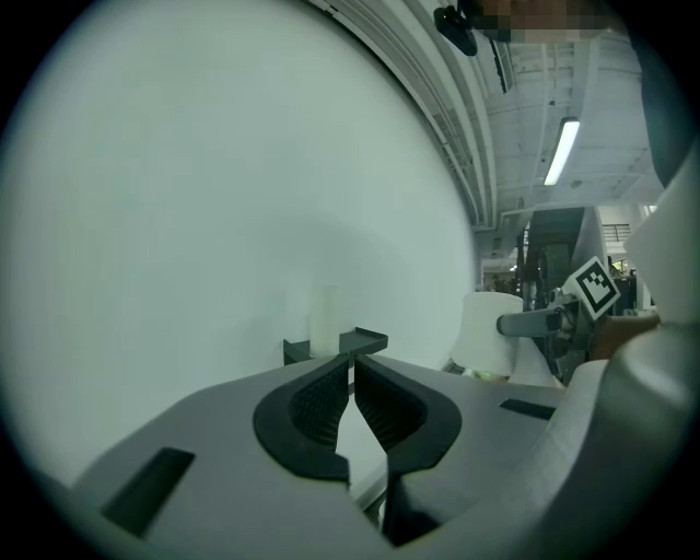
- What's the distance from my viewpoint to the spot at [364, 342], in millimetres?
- 278 millimetres
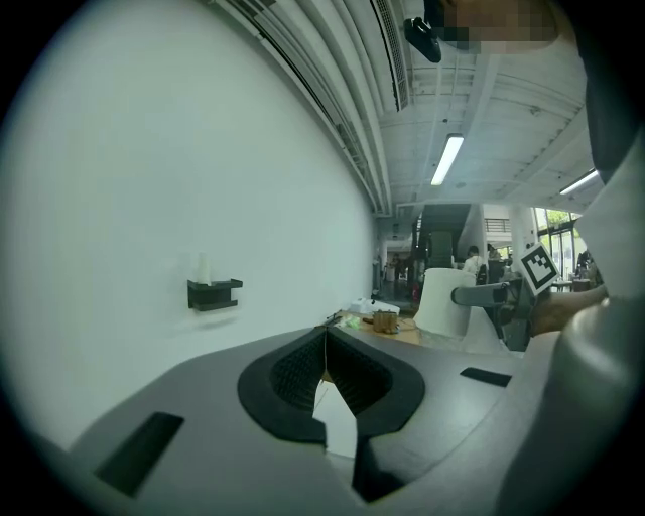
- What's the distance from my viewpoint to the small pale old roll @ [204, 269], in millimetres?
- 405 millimetres
